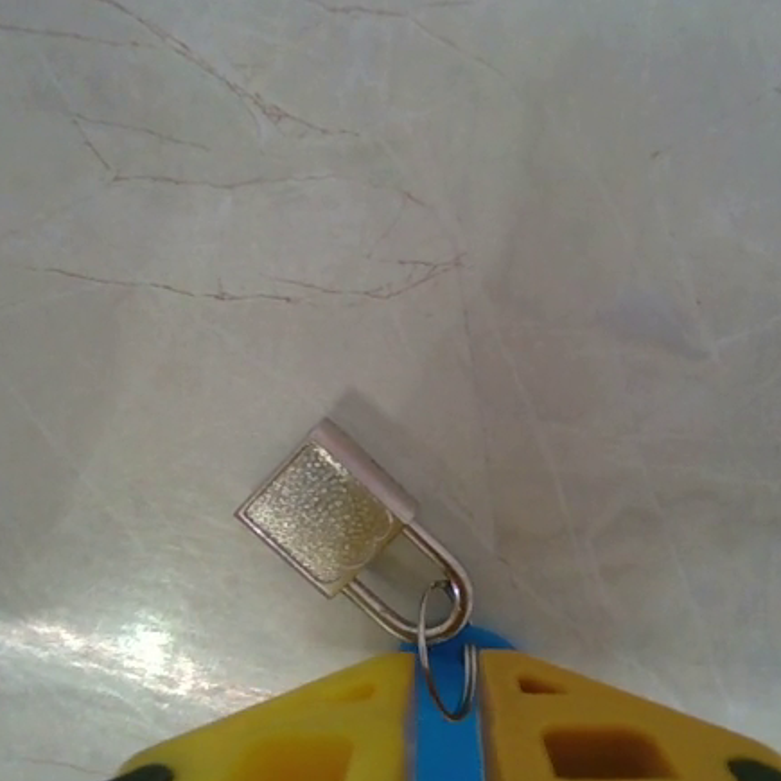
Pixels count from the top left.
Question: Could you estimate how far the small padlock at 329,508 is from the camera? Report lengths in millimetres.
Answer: 95 millimetres

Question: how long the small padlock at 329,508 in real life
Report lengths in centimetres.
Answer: 3.4 centimetres

